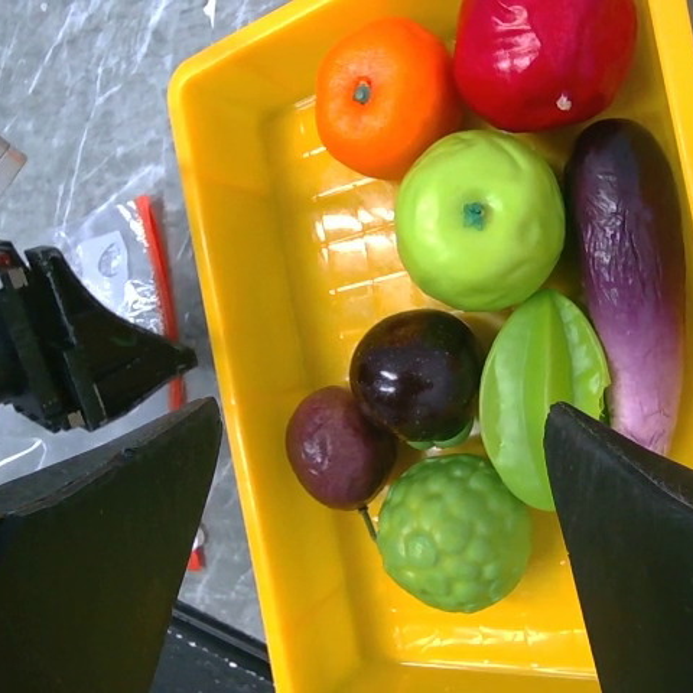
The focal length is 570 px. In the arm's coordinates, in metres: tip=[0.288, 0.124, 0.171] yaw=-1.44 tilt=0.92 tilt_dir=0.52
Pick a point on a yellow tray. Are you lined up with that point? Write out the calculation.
Yellow tray: at (298, 266)
Spot straight below the gripper: (506, 374)
Offset right in the picture ≈ -0.142 m
Offset up in the picture ≈ 0.057 m
Picture right, in the arm's axes = (cos(yaw), sin(yaw)) = (cos(-1.44), sin(-1.44)) = (0.130, -0.991)
Picture up, in the arm's axes = (-sin(yaw), cos(yaw)) = (0.991, 0.130)
Move = offset right · picture right + offset up · picture up = -0.142 · (0.130, -0.991) + 0.057 · (0.991, 0.130) = (0.038, 0.148) m
Goal = tip + move = (0.288, 0.124) + (0.038, 0.148) = (0.326, 0.272) m
Length of the move = √(0.038² + 0.148²) = 0.153 m
Lined up (within 0.02 m)? 0.153 ≥ 0.02, so no
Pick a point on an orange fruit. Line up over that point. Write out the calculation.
Orange fruit: at (389, 100)
Spot straight below the gripper: (506, 374)
Offset right in the picture ≈ -0.050 m
Offset up in the picture ≈ 0.124 m
Picture right, in the arm's axes = (cos(yaw), sin(yaw)) = (cos(-1.44), sin(-1.44)) = (0.130, -0.991)
Picture up, in the arm's axes = (-sin(yaw), cos(yaw)) = (0.991, 0.130)
Move = offset right · picture right + offset up · picture up = -0.050 · (0.130, -0.991) + 0.124 · (0.991, 0.130) = (0.116, 0.066) m
Goal = tip + move = (0.288, 0.124) + (0.116, 0.066) = (0.404, 0.190) m
Length of the move = √(0.116² + 0.066²) = 0.133 m
Lined up before the move (within 0.02 m)? 0.133 ≥ 0.02, so no
